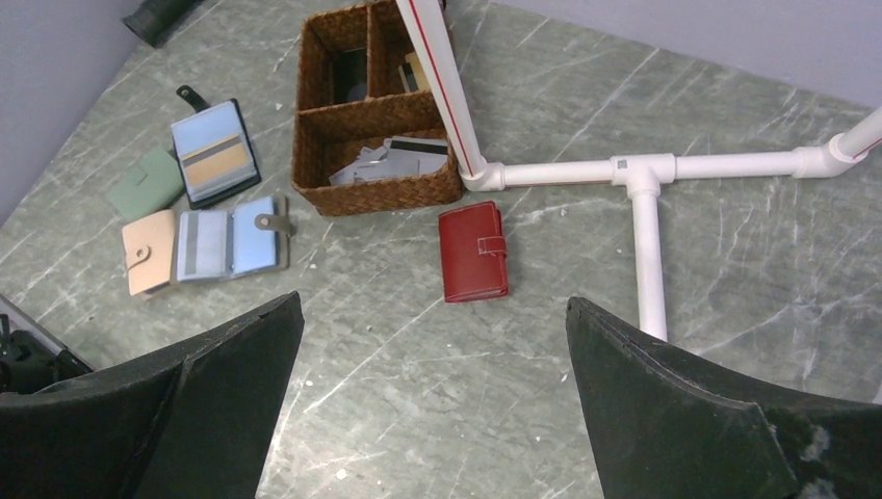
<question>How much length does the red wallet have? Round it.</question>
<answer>11 centimetres</answer>
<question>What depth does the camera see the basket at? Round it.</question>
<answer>58 centimetres</answer>
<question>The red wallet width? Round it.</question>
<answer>8 centimetres</answer>
